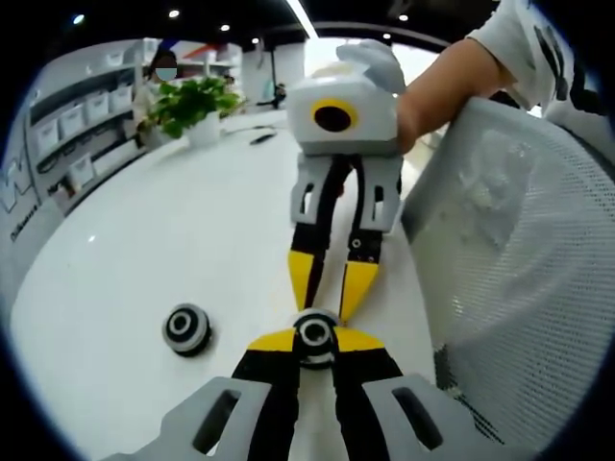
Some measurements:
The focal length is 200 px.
Q: What's the distance from my viewpoint to the point at (x=480, y=253)? (in inches)
A: 5.7
Q: Find the distance between the point at (x=431, y=369) and the wheel near (x=316, y=332). (in inches)
A: 3.7
Q: Give me the range from the camera to the point at (x=439, y=220). (in inches)
A: 8.3
Q: Next, the distance between the point at (x=439, y=220) and the point at (x=195, y=108). (in inches)
A: 30.3
Q: quick q: the wheel near (x=316, y=332) under 10 inches from the cam?
A: Yes.
Q: If you measured from the camera, would the point at (x=366, y=338) or the point at (x=393, y=241) be closer?
A: point at (x=366, y=338)
